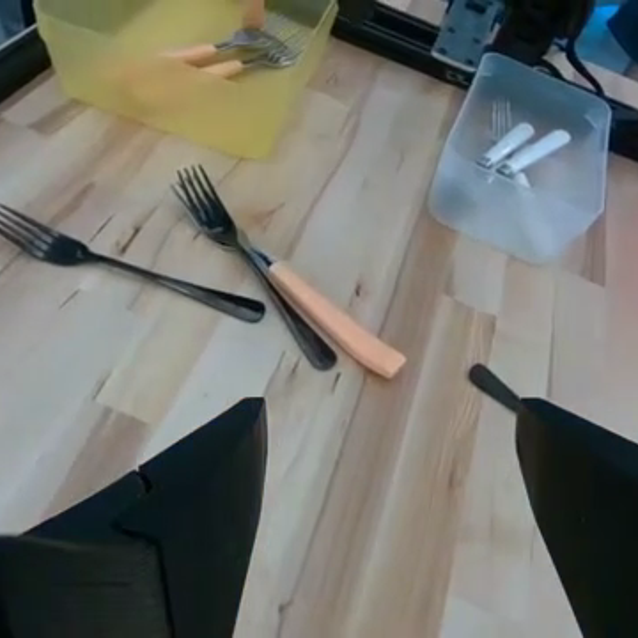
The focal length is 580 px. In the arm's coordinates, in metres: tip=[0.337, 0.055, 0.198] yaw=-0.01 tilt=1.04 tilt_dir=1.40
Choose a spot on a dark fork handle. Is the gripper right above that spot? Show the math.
Dark fork handle: at (238, 307)
Spot straight below the gripper: (253, 630)
Error right in the image ≈ -0.028 m
Error up in the image ≈ 0.184 m
Image right, in the arm's axes = (cos(yaw), sin(yaw)) = (cos(-0.01), sin(-0.01)) = (1.000, -0.010)
Image up, in the arm's axes = (-sin(yaw), cos(yaw)) = (0.010, 1.000)
Move = error right * image right + error up * image up = -0.028 * (1.000, -0.010) + 0.184 * (0.010, 1.000) = (-0.026, 0.184) m
New position = tip + move = (0.337, 0.055) + (-0.026, 0.184) = (0.311, 0.239) m
Length of the move = sqrt((-0.026)^2 + 0.184^2) = 0.186 m
Lined up (within 0.02 m)? 0.186 >= 0.02, so no
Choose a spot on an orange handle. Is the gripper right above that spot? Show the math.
Orange handle: at (364, 346)
Spot straight below the gripper: (253, 630)
Error right in the image ≈ 0.053 m
Error up in the image ≈ 0.162 m
Image right, in the arm's axes = (cos(yaw), sin(yaw)) = (cos(-0.01), sin(-0.01)) = (1.000, -0.010)
Image up, in the arm's axes = (-sin(yaw), cos(yaw)) = (0.010, 1.000)
Move = error right * image right + error up * image up = 0.053 * (1.000, -0.010) + 0.162 * (0.010, 1.000) = (0.055, 0.161) m
New position = tip + move = (0.337, 0.055) + (0.055, 0.161) = (0.392, 0.216) m
Length of the move = sqrt(0.055^2 + 0.161^2) = 0.170 m
Lined up (within 0.02 m)? 0.170 >= 0.02, so no
